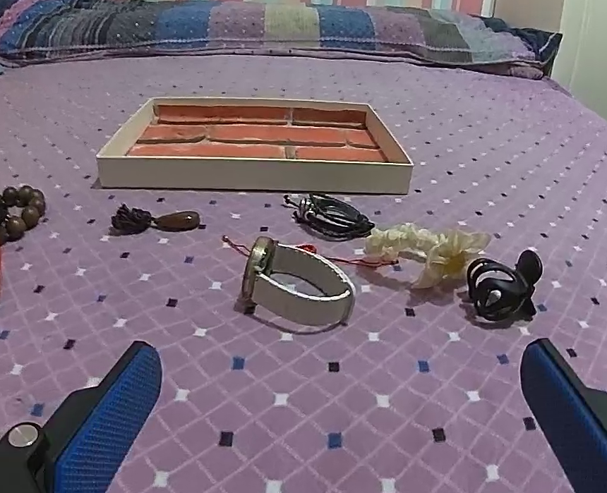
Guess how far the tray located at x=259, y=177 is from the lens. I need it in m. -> Roughly 0.434m.
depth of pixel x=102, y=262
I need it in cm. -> 31.6cm or so.
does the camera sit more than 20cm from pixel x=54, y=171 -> Yep
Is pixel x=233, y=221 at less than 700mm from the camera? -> Yep
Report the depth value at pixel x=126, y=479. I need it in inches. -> Around 7.0in.
